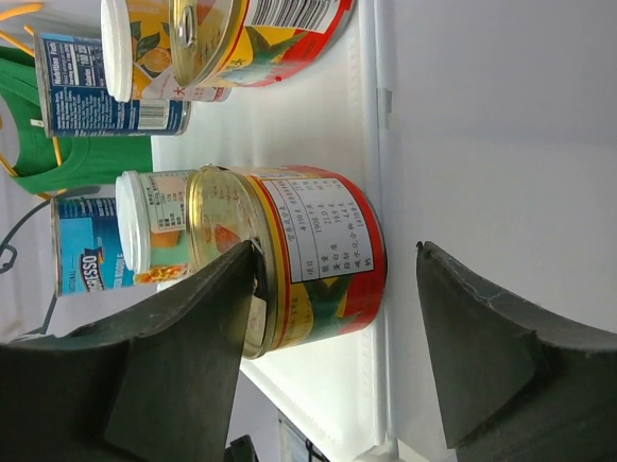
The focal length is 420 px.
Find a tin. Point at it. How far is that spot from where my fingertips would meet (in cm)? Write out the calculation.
Where the fingertips would meet: pixel (334, 255), depth ≈ 14.9 cm
Tin: pixel (312, 225), depth ≈ 13.7 cm
Ahead = object depth - fingertip depth = 13.7 - 14.9 = -1.2 cm
Right of the fingertips ≈ -0.7 cm
Down from the fingertips ≈ -1.1 cm
Distance = sqrt(ahead^2 + right^2 + down^2) = sqrt((-1.2)^2 + (-0.7)^2 + (-1.1)^2) = 1.8 cm
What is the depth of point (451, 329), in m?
0.106
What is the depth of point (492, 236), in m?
0.191
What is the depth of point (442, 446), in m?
0.174
